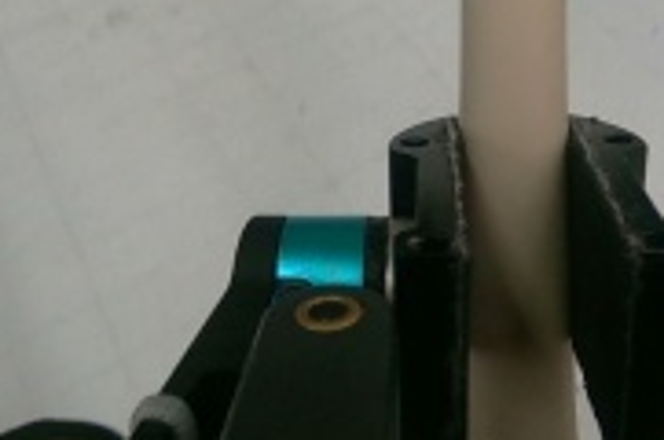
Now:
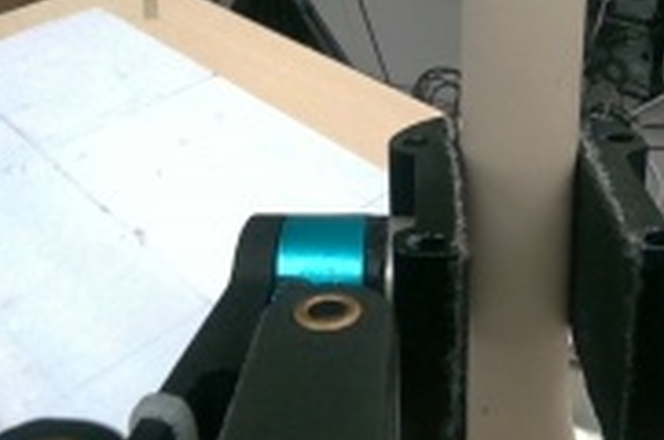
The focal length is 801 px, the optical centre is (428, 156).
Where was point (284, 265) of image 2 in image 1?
on the gripper
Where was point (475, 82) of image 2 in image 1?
moved
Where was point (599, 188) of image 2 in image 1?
on the gripper
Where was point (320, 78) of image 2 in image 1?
out of view
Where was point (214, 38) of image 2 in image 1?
out of view
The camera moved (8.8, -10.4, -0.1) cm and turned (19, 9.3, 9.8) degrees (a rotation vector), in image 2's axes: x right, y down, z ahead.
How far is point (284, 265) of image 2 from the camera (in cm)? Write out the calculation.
Match in image 1: it moves with the camera, so can't triangulate
Estimated depth ≈ 8.1 cm
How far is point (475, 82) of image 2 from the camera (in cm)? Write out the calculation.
Match in image 1: it moved, so can't triangulate
Estimated depth ≈ 9.2 cm
